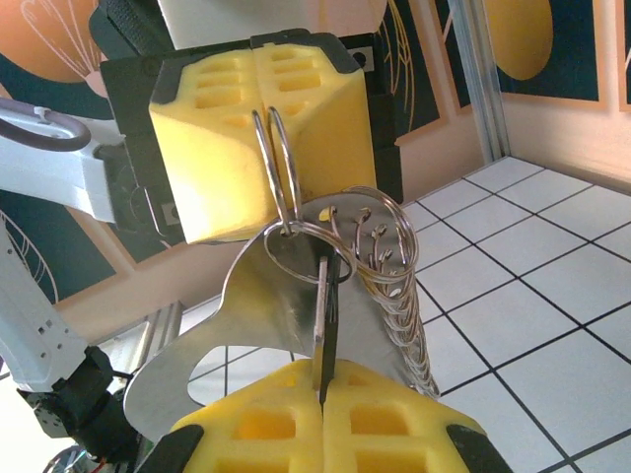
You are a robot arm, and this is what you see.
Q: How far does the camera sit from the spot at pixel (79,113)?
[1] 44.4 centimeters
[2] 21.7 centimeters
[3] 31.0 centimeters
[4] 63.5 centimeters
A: 4
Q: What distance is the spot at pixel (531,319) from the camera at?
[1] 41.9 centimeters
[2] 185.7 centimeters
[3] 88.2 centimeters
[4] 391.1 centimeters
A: 1
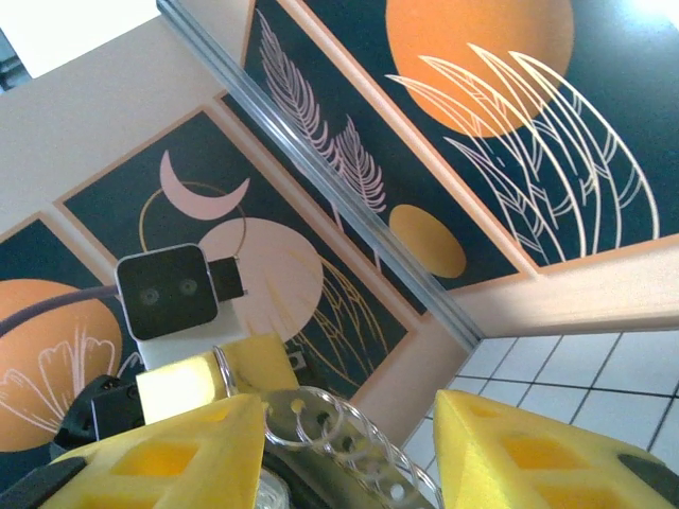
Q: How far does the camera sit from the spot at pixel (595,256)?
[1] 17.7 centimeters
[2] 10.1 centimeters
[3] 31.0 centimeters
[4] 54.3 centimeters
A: 4
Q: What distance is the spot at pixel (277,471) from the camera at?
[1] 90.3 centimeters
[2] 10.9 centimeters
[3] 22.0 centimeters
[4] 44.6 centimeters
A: 2
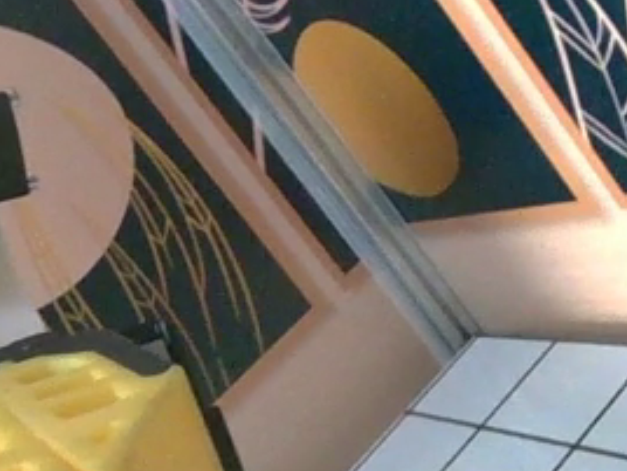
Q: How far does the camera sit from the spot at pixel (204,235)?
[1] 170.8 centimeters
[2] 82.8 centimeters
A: 2
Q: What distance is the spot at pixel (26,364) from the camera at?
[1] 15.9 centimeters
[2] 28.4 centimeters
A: 1
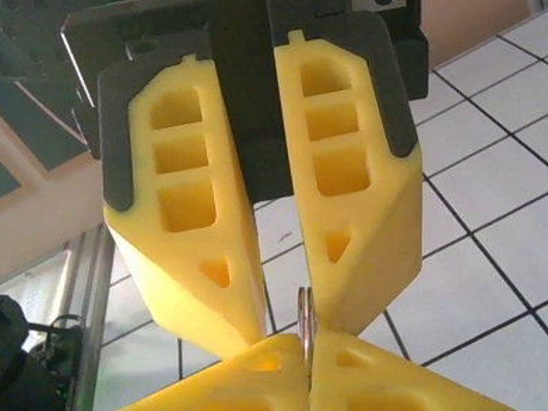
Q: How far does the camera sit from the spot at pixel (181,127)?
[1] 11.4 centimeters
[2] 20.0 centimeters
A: 1
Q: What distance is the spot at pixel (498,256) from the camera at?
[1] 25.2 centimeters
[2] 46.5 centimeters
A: 2
